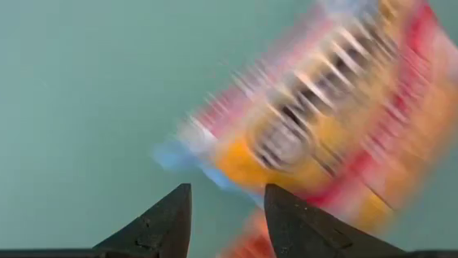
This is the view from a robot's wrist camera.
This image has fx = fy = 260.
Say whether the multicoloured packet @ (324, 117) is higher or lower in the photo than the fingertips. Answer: higher
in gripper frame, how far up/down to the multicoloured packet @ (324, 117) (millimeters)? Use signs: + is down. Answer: -31
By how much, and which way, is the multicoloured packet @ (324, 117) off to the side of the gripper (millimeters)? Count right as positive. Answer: +37
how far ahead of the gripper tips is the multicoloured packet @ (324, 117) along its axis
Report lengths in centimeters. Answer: 0.6
